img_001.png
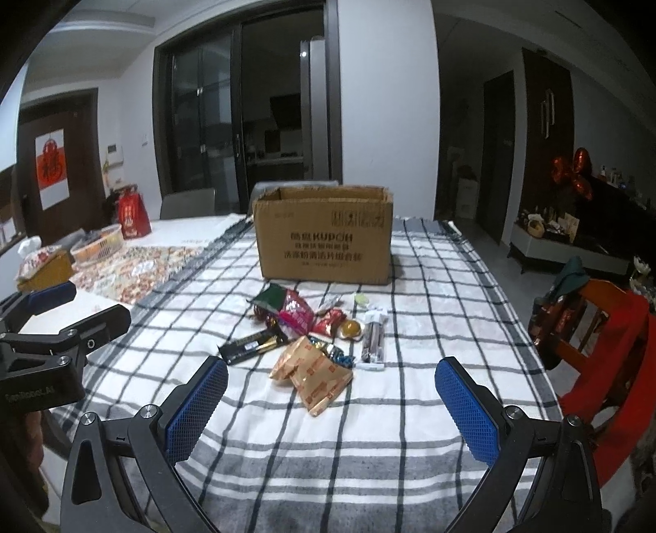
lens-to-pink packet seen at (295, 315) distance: 13in
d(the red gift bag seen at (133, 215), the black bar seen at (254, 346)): 35in
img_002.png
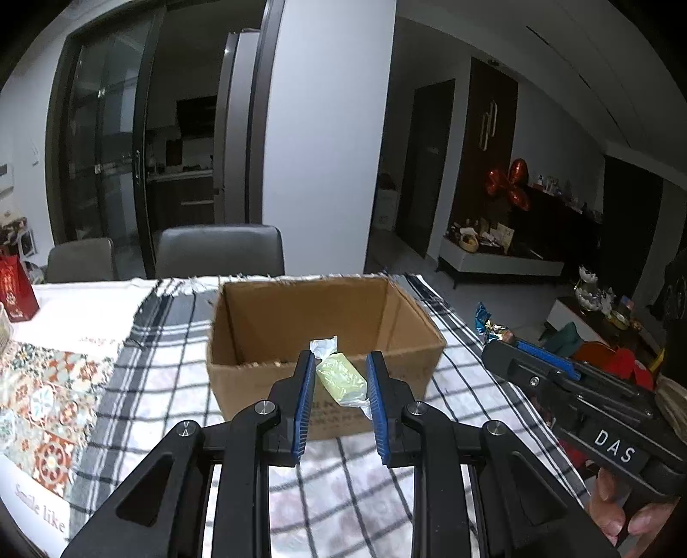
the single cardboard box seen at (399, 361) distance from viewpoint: 9in
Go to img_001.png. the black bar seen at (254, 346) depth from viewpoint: 12in
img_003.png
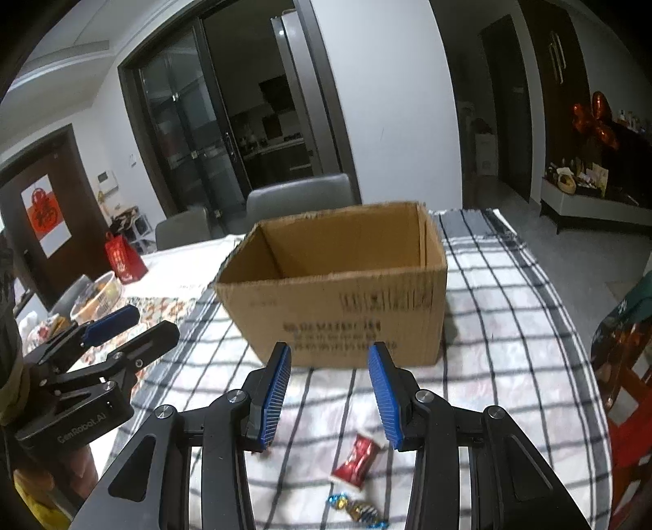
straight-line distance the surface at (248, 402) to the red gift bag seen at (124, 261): 37in
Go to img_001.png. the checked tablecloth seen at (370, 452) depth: 8in
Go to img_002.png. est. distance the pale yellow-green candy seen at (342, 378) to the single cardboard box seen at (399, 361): 5in
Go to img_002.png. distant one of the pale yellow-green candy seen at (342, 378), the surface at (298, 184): The surface at (298, 184)
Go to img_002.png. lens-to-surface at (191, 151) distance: 110in
